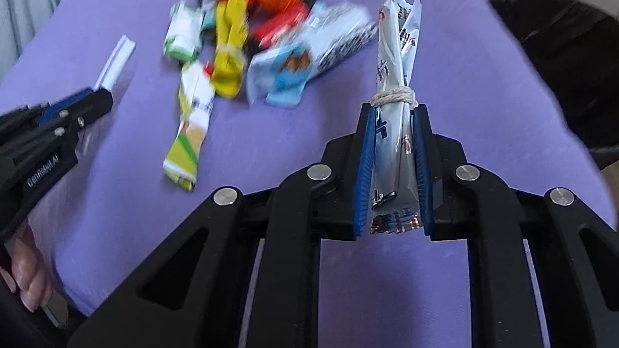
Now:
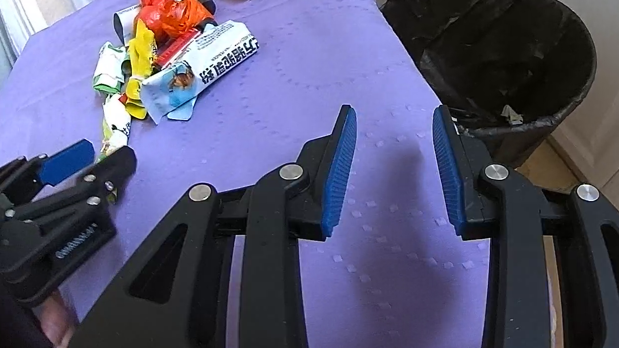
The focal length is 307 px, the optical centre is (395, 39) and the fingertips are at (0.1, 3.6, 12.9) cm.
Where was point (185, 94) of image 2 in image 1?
[294, 78]
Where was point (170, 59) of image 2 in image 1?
[270, 35]
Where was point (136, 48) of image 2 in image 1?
[227, 16]
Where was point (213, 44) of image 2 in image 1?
[330, 28]
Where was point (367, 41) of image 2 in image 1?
[500, 50]
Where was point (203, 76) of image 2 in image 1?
[320, 61]
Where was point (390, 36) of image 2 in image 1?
[517, 48]
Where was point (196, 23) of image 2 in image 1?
out of view
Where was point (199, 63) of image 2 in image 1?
[316, 47]
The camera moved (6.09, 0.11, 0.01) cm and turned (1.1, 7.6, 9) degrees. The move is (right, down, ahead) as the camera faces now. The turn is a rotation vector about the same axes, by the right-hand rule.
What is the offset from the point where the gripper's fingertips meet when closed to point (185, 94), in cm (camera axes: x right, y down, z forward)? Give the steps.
In image 1: (294, 78)
Lens distortion: too large to triangulate
Estimated depth ≈ 16.6 cm
Right of the camera ≈ -13.8 cm
Down from the camera ≈ 3.6 cm
Offset = (right, down, depth) − fingertips = (-13.8, 3.6, 16.6) − (0.1, 3.6, 12.9) = (-13.9, 0.0, 3.7) cm
Between the fingers? no
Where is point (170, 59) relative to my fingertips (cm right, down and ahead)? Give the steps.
In image 1: (270, 35)
Lens distortion: too large to triangulate
Estimated depth ≈ 18.7 cm
Right of the camera ≈ -17.1 cm
Down from the camera ≈ 1.6 cm
Offset = (right, down, depth) − fingertips = (-17.1, 1.6, 18.7) − (0.1, 3.6, 12.9) = (-17.2, -2.0, 5.8) cm
Between the fingers? no
